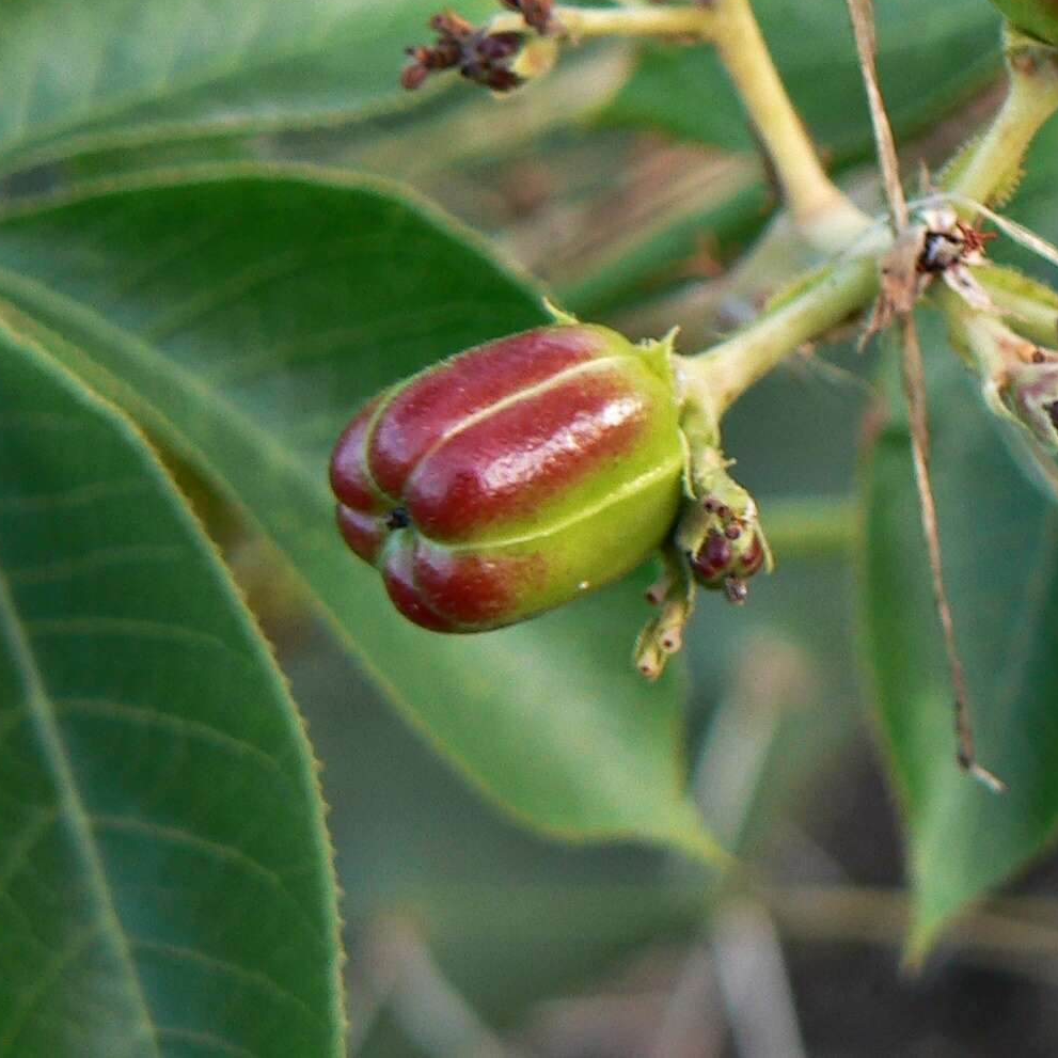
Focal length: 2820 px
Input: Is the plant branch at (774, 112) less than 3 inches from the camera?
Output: No.
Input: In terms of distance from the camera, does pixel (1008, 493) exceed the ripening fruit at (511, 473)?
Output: Yes.
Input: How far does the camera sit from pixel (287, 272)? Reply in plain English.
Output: I'd estimate 4.6 inches.
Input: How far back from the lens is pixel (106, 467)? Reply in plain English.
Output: The depth is 4.4 inches.
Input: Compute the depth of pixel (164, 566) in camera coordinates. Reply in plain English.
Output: That's 4.4 inches.
